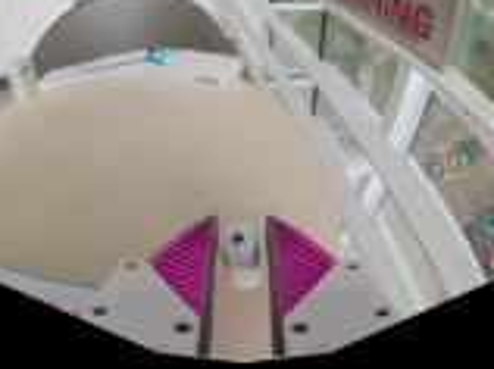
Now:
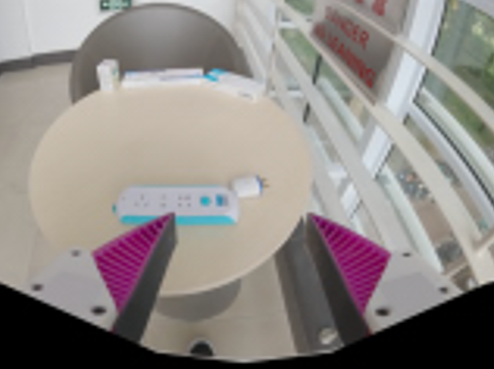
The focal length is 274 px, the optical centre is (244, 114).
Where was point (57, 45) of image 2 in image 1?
hidden
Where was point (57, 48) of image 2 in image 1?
hidden
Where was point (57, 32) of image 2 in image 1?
hidden
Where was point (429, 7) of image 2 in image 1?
out of view
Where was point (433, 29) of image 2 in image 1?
out of view
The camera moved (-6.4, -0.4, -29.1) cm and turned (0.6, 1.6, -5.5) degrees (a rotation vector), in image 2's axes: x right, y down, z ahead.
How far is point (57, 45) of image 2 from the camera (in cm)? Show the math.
In image 1: hidden, so can't triangulate
Depth: about 229.2 cm
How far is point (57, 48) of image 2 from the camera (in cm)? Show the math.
In image 1: hidden, so can't triangulate
Depth: about 231.4 cm
